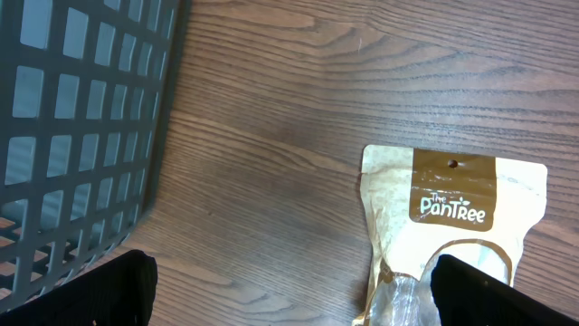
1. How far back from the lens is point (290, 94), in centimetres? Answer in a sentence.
The picture puts point (290, 94) at a depth of 28.9 cm.
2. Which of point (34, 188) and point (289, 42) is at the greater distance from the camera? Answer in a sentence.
From the camera's viewpoint, the farther of point (34, 188) and point (289, 42) is point (289, 42).
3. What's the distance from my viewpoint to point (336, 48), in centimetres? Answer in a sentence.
The picture puts point (336, 48) at a depth of 27.6 cm.
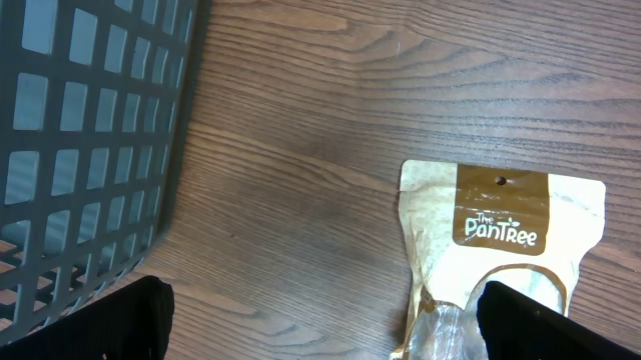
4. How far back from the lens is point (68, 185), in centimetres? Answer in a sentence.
The picture puts point (68, 185) at a depth of 18.1 cm.
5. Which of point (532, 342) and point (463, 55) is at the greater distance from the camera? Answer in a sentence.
From the camera's viewpoint, the farther of point (532, 342) and point (463, 55) is point (463, 55).
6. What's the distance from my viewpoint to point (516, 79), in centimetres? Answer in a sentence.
The picture puts point (516, 79) at a depth of 25.7 cm.
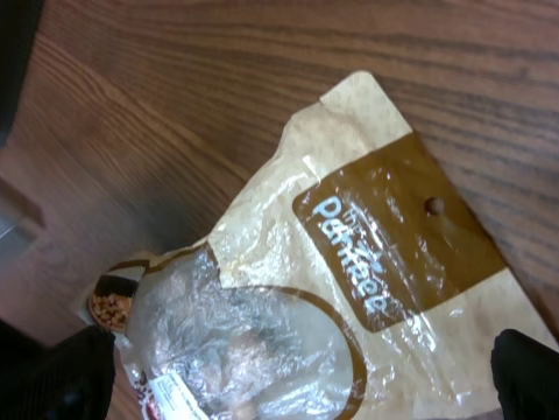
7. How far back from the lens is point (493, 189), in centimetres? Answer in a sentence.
The picture puts point (493, 189) at a depth of 14.9 cm.
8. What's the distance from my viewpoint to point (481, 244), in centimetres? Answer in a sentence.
The picture puts point (481, 244) at a depth of 14.5 cm.
